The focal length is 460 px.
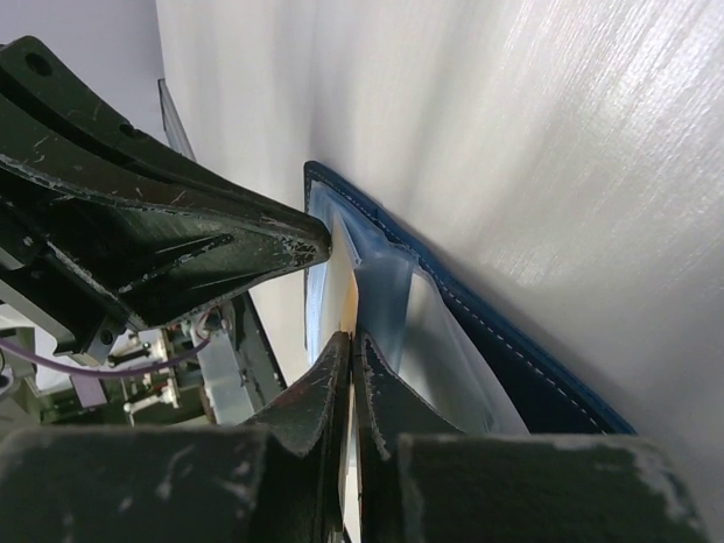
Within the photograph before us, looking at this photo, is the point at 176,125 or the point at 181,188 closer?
the point at 181,188

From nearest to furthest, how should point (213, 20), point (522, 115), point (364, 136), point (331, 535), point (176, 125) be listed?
point (331, 535) → point (522, 115) → point (364, 136) → point (213, 20) → point (176, 125)

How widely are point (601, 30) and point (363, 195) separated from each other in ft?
0.313

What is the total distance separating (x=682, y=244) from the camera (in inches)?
2.71

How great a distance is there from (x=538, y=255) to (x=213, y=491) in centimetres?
8.2

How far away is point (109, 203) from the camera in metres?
0.145

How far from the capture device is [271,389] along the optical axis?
0.365 m

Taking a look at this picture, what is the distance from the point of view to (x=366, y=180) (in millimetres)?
156

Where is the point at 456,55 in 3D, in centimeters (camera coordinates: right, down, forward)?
(2.2, -5.0, 10.5)

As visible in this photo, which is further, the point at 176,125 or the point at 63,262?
the point at 176,125

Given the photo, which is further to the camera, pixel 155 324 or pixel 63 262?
pixel 155 324

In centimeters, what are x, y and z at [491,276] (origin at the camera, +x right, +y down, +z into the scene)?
(3.1, 0.1, 11.0)

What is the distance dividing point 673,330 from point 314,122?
14.9 cm

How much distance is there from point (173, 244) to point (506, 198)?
122 mm

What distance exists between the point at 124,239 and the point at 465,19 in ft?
0.447

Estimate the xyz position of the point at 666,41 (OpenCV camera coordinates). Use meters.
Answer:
(0.044, -0.033, 0.065)

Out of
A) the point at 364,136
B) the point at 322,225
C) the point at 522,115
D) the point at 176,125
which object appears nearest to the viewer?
the point at 522,115

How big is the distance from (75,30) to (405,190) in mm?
603

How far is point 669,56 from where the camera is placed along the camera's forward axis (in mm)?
65

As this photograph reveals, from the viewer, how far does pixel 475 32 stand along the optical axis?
0.098 meters

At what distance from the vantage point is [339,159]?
0.171 m

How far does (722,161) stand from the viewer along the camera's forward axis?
0.062m

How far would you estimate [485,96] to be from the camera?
9.9 centimetres
